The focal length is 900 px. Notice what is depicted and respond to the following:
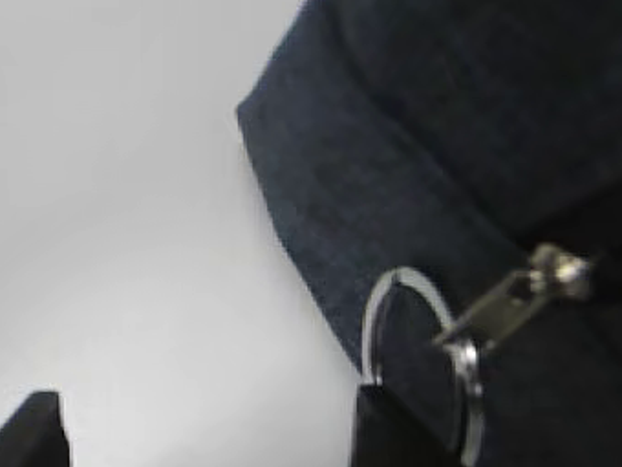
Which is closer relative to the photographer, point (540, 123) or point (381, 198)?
point (540, 123)

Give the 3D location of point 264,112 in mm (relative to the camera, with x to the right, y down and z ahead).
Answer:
(-9, -23, 174)

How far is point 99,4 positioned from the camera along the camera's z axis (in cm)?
21.3

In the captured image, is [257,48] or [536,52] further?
[257,48]

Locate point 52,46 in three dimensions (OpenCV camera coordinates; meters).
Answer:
(-0.061, -0.044, 0.208)

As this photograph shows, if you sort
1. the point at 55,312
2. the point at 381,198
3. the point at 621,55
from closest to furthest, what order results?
1. the point at 621,55
2. the point at 381,198
3. the point at 55,312

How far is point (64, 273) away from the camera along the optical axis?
0.191m

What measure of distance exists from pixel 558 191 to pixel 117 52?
0.440ft

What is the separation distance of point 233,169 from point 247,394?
0.051 metres

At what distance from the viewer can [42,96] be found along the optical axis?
204 millimetres

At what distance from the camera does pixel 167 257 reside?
19.5 cm

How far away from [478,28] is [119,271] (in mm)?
113

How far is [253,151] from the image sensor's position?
0.192 metres

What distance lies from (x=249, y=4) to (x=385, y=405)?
132 millimetres

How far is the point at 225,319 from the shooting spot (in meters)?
0.192

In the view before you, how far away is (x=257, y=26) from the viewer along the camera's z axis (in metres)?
0.215

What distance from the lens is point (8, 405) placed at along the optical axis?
18.2cm

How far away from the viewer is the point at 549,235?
108mm

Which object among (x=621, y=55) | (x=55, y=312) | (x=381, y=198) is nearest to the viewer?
(x=621, y=55)

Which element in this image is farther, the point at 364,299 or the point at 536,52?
the point at 364,299

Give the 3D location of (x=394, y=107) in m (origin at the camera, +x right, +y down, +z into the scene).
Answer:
(0.011, -0.017, 0.125)
